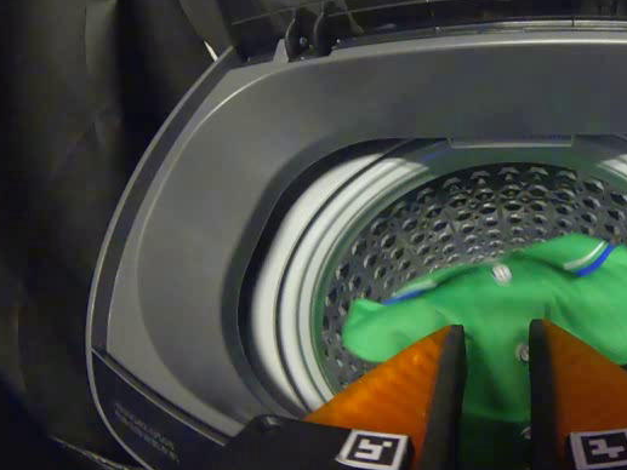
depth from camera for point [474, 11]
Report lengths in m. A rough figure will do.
0.17 metres
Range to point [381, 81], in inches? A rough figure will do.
8 inches
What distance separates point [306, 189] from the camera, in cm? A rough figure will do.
27 centimetres
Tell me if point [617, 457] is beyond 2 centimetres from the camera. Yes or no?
yes
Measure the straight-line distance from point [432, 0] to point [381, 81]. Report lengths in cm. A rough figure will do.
6 centimetres
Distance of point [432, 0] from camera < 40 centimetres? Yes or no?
yes
